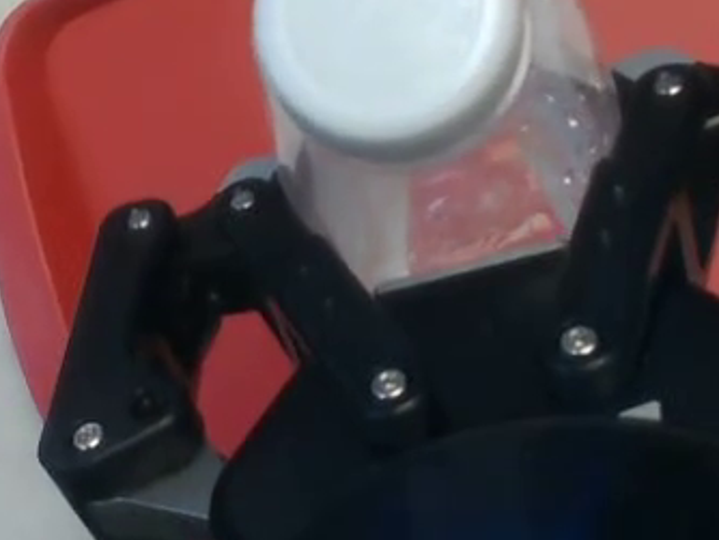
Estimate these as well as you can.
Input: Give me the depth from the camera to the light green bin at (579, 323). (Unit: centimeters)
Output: Not in the image
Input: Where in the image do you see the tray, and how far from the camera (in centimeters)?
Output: (132, 149), 51.2 centimetres
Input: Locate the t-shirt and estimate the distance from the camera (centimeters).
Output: T-shirt not found
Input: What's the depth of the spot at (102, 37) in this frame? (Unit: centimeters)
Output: 51.5
